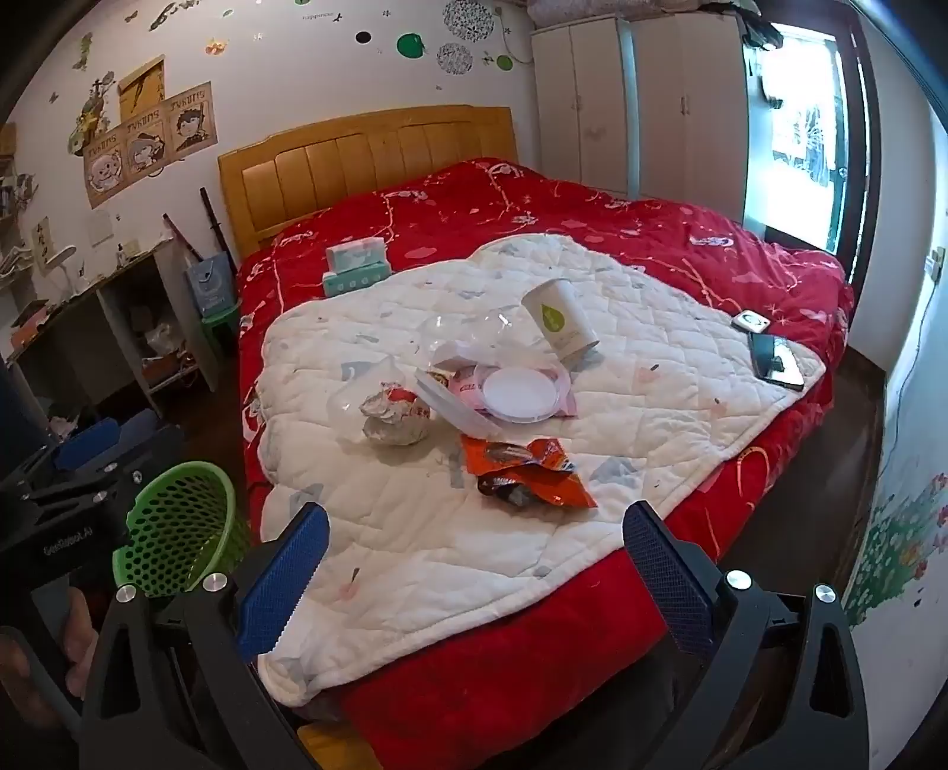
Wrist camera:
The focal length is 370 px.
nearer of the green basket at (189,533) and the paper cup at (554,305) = paper cup
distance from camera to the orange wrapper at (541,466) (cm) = 26.7
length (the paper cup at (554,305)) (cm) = 8.9
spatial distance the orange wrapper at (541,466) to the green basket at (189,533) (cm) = 65.3
